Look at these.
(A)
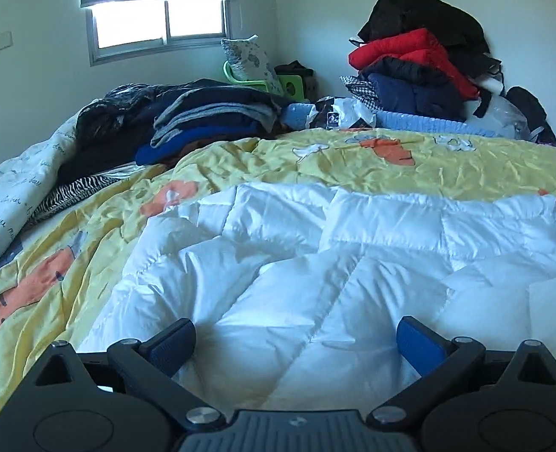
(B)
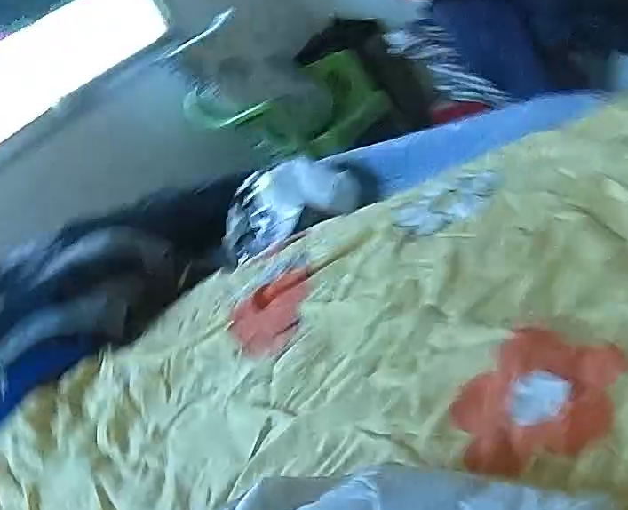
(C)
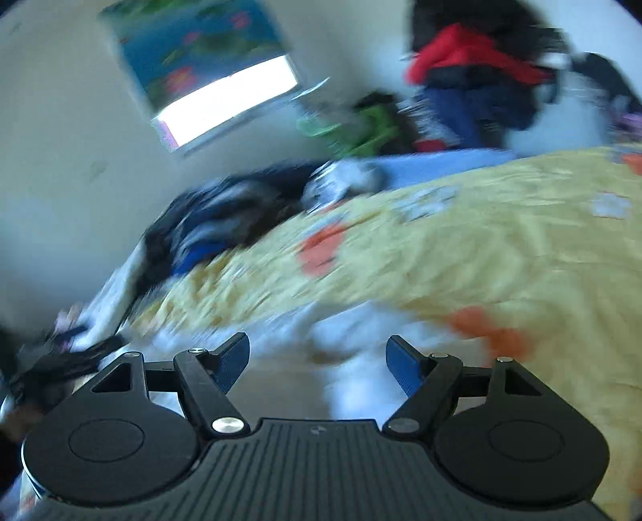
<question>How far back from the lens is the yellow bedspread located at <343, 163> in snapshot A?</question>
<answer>49.1 centimeters</answer>
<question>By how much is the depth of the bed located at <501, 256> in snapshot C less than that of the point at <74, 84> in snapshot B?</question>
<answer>200.5 centimeters</answer>
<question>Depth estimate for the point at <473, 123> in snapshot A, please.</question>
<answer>141.1 centimeters</answer>
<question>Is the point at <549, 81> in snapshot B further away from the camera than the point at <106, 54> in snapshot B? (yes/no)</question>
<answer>no</answer>
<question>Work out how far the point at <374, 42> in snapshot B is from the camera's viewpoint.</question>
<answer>255.0 centimeters</answer>
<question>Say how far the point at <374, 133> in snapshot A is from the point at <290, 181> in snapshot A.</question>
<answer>33.6 centimeters</answer>
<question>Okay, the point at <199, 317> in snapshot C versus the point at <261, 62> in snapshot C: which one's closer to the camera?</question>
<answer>the point at <199, 317> in snapshot C</answer>
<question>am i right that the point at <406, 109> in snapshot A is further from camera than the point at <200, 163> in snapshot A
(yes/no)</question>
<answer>yes</answer>
